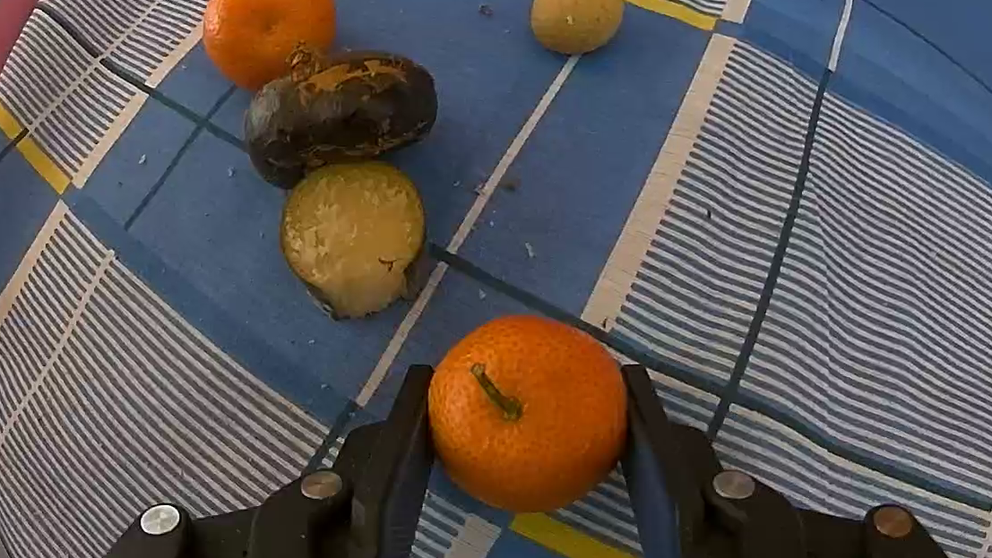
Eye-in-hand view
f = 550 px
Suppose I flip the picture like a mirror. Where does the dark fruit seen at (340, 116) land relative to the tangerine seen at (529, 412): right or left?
right
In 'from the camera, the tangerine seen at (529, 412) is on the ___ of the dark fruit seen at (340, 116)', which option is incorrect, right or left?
left
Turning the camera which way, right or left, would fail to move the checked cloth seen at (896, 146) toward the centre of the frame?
left
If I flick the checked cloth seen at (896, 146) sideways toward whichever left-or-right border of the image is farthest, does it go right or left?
left
